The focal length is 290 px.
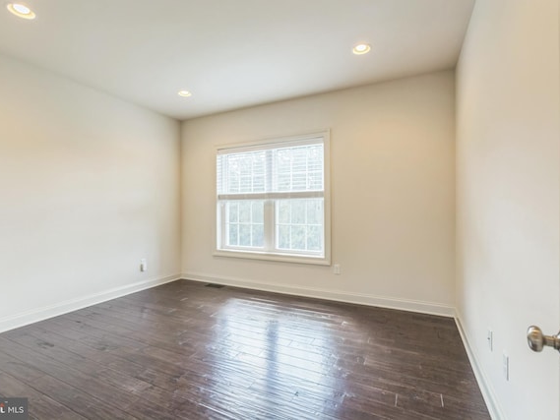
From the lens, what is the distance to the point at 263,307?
11.4ft

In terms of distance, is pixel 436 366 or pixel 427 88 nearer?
pixel 436 366

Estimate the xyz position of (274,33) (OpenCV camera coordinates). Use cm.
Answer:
(-5, -154, 250)

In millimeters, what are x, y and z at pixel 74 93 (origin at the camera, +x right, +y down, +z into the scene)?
(-2441, -1378, 3343)

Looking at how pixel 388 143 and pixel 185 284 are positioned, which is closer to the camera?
pixel 388 143

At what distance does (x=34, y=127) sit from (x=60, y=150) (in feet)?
1.03

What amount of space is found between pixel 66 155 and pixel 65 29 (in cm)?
143

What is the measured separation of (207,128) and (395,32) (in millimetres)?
3059

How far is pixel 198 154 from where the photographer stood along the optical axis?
4697 mm

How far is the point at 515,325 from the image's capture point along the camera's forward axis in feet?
4.53

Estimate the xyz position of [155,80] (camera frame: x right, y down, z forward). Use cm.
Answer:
(-148, -154, 335)

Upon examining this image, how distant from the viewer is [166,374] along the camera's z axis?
2055mm

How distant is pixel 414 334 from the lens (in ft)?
8.89

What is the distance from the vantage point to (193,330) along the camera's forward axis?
2783 millimetres

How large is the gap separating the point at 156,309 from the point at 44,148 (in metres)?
2.18

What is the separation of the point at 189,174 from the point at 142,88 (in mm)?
1563

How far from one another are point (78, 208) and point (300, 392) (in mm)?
3210

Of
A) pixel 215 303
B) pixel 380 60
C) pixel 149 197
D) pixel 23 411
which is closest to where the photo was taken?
pixel 23 411

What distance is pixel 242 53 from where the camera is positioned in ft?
9.24

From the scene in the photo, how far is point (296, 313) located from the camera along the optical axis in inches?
129

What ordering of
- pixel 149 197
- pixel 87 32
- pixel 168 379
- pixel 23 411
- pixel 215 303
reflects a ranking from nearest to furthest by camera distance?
1. pixel 23 411
2. pixel 168 379
3. pixel 87 32
4. pixel 215 303
5. pixel 149 197

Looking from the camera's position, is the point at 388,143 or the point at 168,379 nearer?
the point at 168,379

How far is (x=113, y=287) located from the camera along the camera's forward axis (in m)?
3.79
